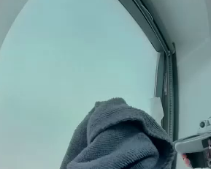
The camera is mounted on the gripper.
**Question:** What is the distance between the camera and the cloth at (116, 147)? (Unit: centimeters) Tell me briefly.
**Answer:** 6.9 cm, roughly.

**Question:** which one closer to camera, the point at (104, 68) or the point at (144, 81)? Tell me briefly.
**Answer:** The point at (104, 68) is closest.

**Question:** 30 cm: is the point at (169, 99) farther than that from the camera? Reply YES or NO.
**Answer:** YES

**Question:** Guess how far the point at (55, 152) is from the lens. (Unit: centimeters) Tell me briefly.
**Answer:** Looks like 23.6 cm.

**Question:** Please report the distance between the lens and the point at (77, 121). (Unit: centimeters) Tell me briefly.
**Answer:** Close to 29.8 cm.

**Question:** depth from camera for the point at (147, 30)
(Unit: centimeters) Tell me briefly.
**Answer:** Around 61.2 cm.

